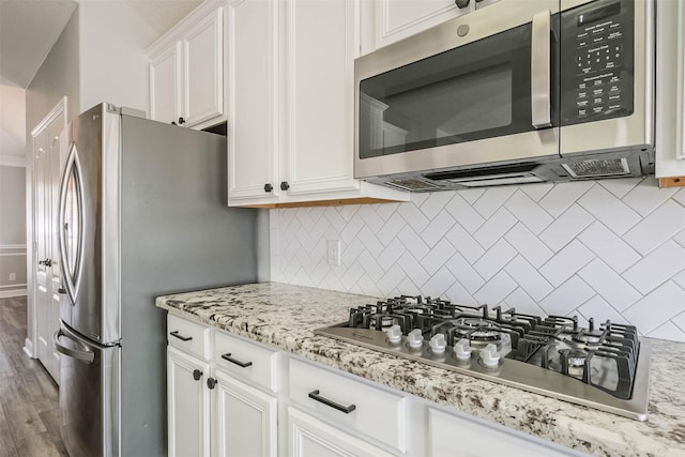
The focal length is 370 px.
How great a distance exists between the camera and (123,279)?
1648 mm

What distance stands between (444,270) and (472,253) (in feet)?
0.43

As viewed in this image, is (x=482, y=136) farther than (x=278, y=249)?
No

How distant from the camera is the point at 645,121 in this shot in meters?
0.79

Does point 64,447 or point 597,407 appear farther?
point 64,447

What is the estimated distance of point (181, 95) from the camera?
2.23 meters

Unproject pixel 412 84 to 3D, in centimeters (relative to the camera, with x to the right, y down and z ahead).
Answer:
(22, -45, 116)

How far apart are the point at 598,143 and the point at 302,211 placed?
56.5 inches

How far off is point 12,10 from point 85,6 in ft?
1.89

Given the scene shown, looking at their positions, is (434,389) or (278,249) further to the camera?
(278,249)

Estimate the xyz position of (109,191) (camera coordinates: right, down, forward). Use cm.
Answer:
(-102, -16, 163)

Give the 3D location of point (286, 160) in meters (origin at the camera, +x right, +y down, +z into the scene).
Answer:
(-0.25, -0.30, 1.64)

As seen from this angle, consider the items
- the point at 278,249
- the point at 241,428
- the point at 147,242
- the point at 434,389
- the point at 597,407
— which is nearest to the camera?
the point at 597,407

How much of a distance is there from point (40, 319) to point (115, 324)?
2547 millimetres

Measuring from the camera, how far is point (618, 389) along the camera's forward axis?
705 mm

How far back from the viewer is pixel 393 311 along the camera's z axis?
4.08 feet

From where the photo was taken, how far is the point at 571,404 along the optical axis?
0.67 metres

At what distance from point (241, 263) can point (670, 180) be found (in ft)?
6.07

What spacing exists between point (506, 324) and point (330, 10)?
1.29 meters

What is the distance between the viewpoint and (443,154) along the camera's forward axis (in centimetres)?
108

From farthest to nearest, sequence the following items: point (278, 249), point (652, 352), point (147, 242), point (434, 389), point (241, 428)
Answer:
1. point (278, 249)
2. point (147, 242)
3. point (241, 428)
4. point (652, 352)
5. point (434, 389)

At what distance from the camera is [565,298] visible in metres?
1.20

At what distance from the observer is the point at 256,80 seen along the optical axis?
176 centimetres
